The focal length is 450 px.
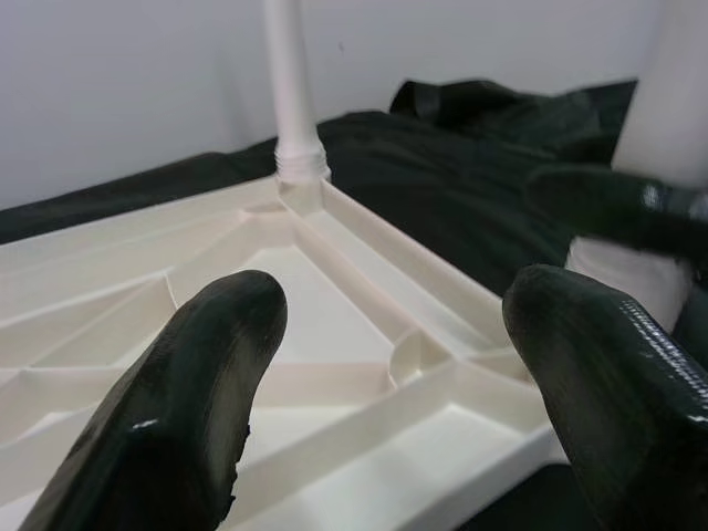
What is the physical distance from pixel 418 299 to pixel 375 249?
6.8 cm

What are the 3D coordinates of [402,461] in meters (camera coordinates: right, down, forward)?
(0.020, 0.083, 0.187)

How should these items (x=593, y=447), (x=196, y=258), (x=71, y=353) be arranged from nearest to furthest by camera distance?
(x=593, y=447) → (x=71, y=353) → (x=196, y=258)

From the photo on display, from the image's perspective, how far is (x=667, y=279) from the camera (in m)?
0.17

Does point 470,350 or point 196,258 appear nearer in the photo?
point 470,350

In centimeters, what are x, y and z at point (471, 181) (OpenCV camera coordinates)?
(11.8, -8.6, 45.0)

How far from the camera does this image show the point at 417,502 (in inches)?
6.65

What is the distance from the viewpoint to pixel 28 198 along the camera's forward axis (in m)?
0.48

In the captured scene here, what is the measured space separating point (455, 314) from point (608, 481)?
20.4cm

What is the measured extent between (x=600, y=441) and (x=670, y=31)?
164mm

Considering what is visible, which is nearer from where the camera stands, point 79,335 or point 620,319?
point 620,319

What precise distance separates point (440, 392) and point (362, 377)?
43mm

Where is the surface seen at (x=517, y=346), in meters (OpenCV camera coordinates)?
(0.036, 0.018, 0.098)

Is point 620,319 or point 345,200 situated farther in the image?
point 345,200

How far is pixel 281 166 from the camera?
405mm

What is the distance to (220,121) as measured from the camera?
22.01 inches

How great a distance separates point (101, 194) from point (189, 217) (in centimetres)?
16.0

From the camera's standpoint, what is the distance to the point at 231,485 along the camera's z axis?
7.4 centimetres

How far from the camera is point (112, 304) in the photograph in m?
0.28

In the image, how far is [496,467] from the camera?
0.18 m

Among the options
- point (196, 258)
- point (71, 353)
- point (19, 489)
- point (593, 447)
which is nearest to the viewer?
point (593, 447)

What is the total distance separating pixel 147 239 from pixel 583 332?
32.1 centimetres

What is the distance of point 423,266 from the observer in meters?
0.30
